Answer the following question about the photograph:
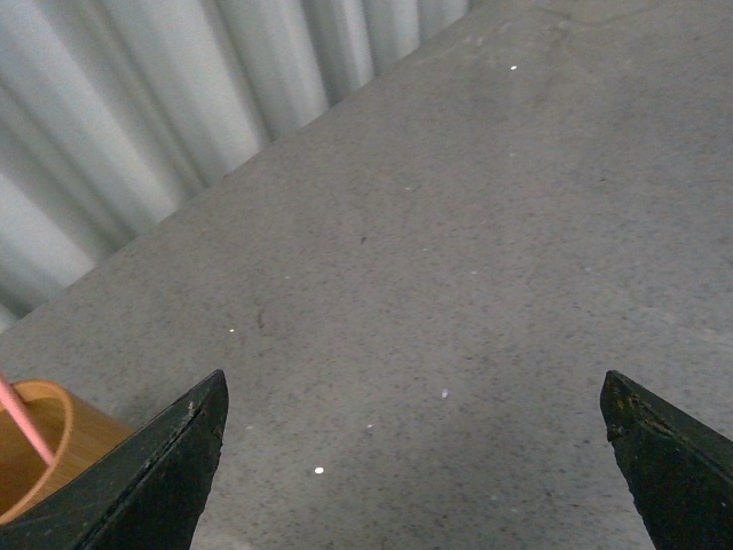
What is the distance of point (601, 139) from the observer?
1.613 ft

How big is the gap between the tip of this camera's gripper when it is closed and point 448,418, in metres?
0.250

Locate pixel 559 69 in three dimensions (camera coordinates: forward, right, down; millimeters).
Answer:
(592, 252, -277)

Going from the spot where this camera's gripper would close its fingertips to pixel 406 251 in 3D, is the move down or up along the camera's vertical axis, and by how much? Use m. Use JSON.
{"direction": "up", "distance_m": 0.051}

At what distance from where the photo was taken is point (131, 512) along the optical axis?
2.59 inches

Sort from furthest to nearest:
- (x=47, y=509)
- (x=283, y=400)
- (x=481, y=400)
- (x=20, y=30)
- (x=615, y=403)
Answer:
(x=20, y=30) → (x=283, y=400) → (x=481, y=400) → (x=615, y=403) → (x=47, y=509)

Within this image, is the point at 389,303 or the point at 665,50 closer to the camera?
the point at 389,303

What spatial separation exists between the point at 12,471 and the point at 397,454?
240 millimetres

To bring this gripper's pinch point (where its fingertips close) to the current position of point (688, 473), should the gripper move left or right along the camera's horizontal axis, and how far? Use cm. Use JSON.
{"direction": "right", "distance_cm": 4.5}

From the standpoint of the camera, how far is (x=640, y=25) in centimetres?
62.1

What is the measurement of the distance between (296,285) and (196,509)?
1.171 ft

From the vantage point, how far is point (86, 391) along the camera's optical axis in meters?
0.405

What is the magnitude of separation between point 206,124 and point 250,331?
0.309 meters

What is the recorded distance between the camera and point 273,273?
1.490 ft

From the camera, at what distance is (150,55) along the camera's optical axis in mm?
506

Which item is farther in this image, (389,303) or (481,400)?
(389,303)

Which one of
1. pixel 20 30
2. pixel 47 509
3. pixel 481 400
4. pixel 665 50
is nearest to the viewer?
pixel 47 509

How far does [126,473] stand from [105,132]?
514mm

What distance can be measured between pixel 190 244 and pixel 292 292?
0.506 ft

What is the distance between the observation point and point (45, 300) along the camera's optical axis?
0.525 meters

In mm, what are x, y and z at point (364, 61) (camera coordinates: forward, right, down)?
(673, -3, -325)

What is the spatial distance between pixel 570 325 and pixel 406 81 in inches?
17.27

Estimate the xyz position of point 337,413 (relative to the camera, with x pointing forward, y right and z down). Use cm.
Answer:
(35.0, -2.3, 10.2)

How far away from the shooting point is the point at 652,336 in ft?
1.125

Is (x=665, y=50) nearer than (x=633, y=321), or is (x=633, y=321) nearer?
(x=633, y=321)

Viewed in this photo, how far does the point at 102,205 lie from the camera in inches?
21.21

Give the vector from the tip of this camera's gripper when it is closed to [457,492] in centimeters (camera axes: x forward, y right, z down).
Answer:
(20.0, 5.2, 11.8)
